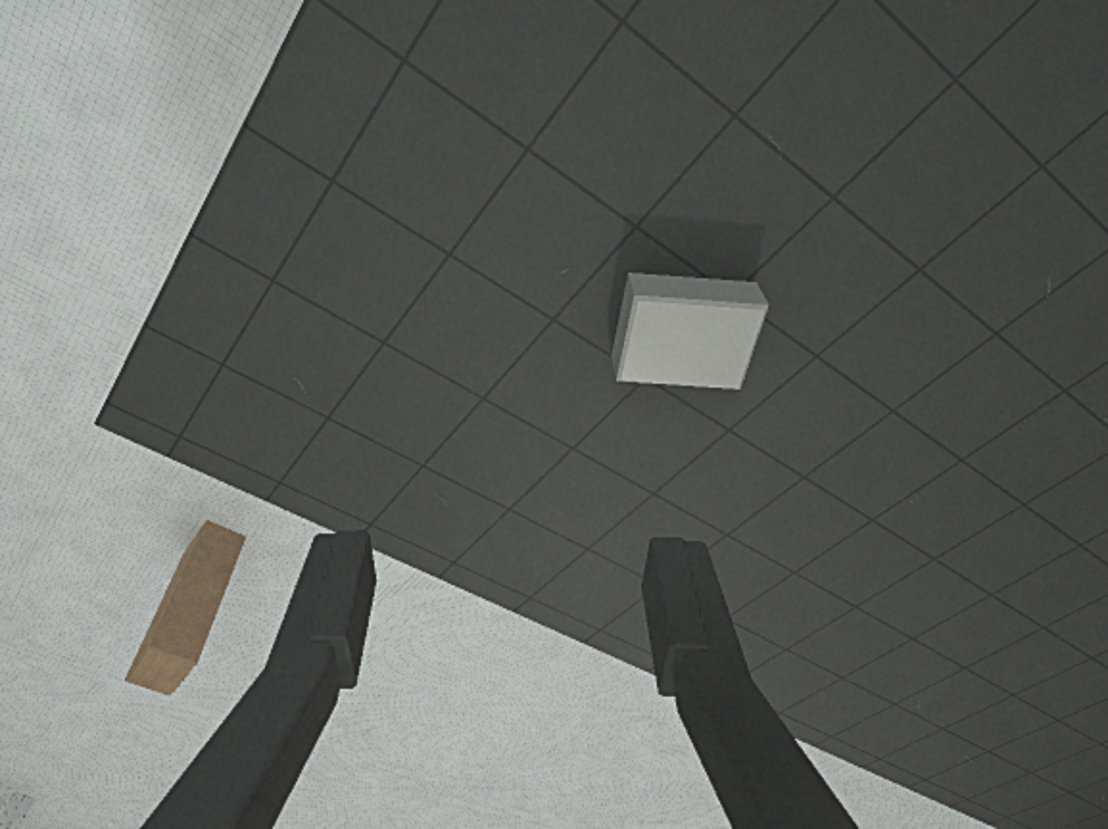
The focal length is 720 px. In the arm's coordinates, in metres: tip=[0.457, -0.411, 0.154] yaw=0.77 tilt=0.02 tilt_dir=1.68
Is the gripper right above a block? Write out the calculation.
Block: pixel (688, 331)
Where the gripper would land: (510, 261)
Error right in the image ~ 0.063 m
Error up in the image ~ -0.017 m
Image right, in the arm's axes = (cos(yaw), sin(yaw)) = (cos(0.77), sin(0.77)) = (0.718, 0.696)
Image up, in the arm's axes = (-sin(yaw), cos(yaw)) = (-0.696, 0.718)
Move = error right * image right + error up * image up = 0.063 * (0.718, 0.696) + (-0.017) * (-0.696, 0.718) = (0.057, 0.032) m
Target = tip + move = (0.457, -0.411) + (0.057, 0.032) = (0.514, -0.379) m
Distance to move = sqrt(0.057**2 + 0.032**2) = 0.065 m
Lined up (within 0.02 m)? 0.065 >= 0.02, so no
